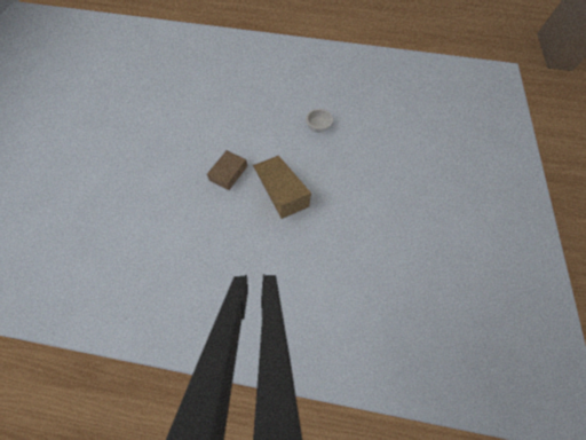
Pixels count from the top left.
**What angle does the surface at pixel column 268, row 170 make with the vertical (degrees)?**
Around 69°.

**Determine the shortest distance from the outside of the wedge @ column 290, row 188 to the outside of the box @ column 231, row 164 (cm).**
Around 0.8 centimetres.

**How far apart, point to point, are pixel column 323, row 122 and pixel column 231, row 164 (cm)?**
Around 19.7 centimetres.

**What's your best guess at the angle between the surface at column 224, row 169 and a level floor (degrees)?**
Around 0°.

